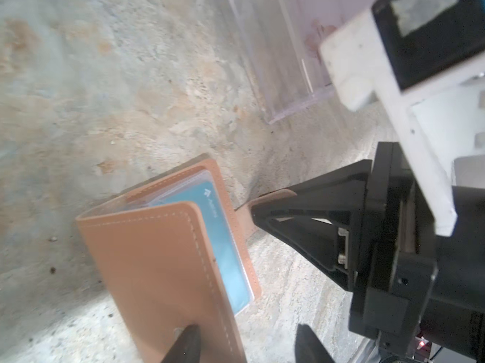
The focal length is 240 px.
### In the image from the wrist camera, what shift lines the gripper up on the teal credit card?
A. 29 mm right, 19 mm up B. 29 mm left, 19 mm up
B

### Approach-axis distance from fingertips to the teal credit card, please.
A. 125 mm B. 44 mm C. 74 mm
C

